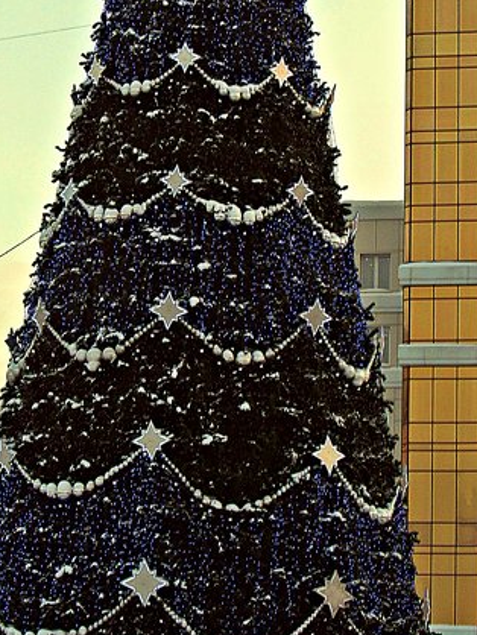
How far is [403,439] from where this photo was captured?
59452mm

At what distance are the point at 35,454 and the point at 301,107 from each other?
5.10 m

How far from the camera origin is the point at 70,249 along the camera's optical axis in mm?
19922

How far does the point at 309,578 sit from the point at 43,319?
4.09 m

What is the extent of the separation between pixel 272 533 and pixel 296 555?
34cm

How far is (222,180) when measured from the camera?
19559 millimetres

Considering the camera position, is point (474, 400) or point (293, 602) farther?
point (474, 400)

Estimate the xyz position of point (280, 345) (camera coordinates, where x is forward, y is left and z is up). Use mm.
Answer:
(19121, -451, -302)

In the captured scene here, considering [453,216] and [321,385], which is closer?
[321,385]

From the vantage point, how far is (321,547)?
1874cm

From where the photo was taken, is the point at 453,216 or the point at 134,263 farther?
the point at 453,216

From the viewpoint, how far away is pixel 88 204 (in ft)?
65.0

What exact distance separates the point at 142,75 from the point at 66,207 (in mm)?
1750

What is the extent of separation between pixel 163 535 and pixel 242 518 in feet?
2.79

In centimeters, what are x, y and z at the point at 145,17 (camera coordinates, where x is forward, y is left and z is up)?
(2032, 108, 349)

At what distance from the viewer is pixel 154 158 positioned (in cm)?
1966

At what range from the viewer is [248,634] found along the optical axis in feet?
59.9

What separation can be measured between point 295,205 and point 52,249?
285 cm

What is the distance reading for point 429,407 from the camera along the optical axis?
189ft

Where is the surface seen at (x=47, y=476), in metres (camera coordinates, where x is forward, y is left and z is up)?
(18.99, 2.05, -1.70)

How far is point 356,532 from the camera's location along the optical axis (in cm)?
1911
